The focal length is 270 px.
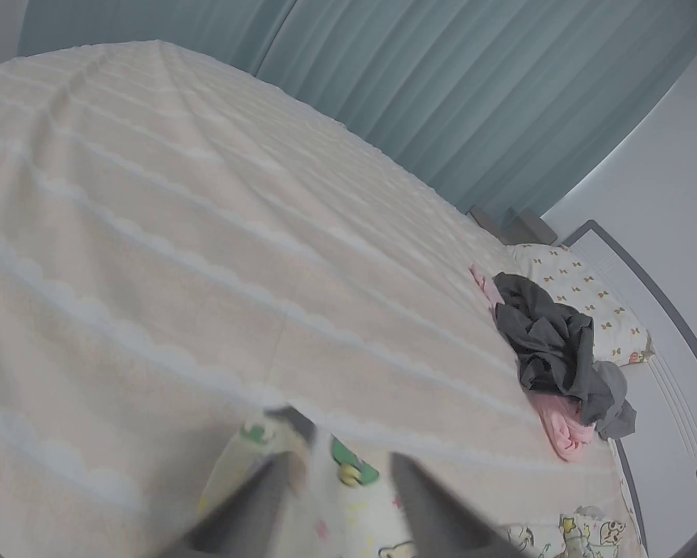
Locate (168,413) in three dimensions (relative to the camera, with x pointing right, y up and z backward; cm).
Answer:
(-9.4, -6.7, -11.2)

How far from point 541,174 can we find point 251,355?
1777 mm

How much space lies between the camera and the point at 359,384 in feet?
0.655

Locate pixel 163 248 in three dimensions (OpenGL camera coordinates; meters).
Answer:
(-0.138, 0.027, -0.178)

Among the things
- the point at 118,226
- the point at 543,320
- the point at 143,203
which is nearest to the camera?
the point at 118,226

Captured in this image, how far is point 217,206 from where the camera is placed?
0.808 feet

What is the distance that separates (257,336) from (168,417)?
7.9cm

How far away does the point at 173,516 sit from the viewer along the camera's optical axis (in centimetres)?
7.9

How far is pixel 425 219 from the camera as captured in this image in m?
0.660

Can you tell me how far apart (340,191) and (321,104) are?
3.084ft

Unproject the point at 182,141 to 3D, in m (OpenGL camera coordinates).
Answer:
(-0.202, 0.176, -0.289)

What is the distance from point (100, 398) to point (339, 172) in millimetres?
517

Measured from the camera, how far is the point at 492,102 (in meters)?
1.086

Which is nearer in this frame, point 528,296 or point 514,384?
point 514,384

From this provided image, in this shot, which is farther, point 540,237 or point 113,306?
point 540,237

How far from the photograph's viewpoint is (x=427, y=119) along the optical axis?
1.164 m

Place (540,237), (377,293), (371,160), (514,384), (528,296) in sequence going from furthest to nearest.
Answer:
(540,237), (371,160), (528,296), (514,384), (377,293)

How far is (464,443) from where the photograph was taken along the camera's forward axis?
0.712ft

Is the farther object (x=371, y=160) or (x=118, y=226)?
(x=371, y=160)

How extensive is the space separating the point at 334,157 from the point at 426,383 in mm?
515

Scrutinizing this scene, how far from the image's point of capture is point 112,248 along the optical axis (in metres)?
0.151

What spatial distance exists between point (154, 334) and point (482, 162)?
1.545 metres

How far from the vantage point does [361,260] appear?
1.084 feet
